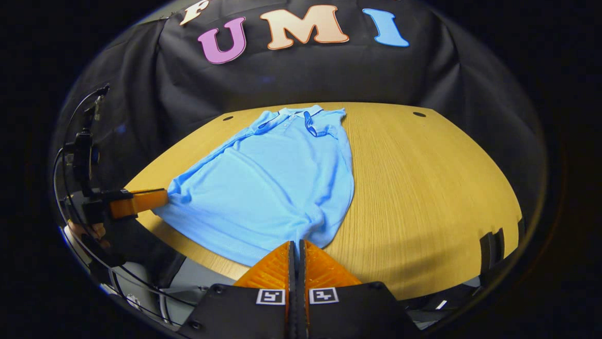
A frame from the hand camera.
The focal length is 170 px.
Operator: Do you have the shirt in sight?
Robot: Yes
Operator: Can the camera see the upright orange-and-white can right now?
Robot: No
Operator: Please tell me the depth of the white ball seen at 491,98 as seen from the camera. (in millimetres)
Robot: I can't see the white ball here.
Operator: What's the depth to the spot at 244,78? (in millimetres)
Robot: Maybe 657 mm.
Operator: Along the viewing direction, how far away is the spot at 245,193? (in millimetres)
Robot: It's 258 mm away.
